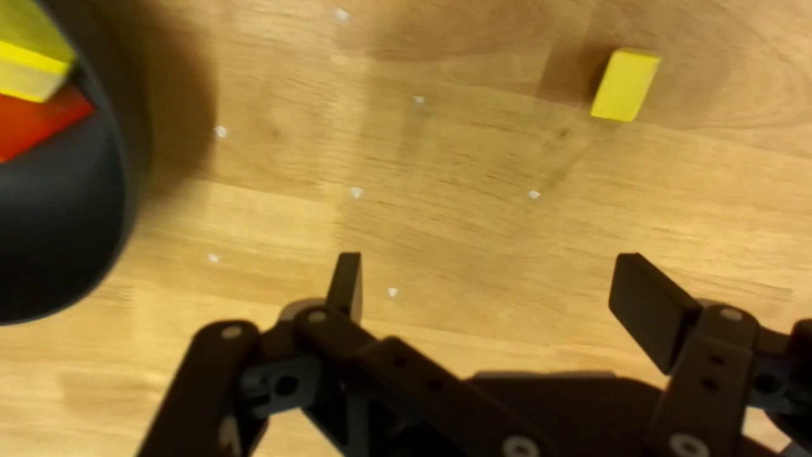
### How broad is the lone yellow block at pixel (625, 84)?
Roughly 0.023 m.

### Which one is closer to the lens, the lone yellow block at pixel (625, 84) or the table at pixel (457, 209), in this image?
The lone yellow block sits closer.

